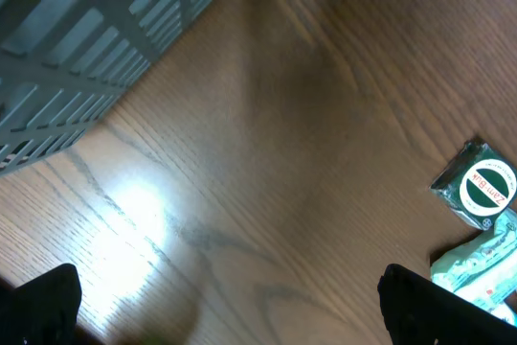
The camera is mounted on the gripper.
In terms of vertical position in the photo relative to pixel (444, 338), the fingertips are further up.
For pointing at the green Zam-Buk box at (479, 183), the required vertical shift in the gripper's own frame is down.
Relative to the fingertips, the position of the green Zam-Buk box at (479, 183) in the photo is higher.
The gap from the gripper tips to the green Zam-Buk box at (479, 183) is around 32 centimeters.
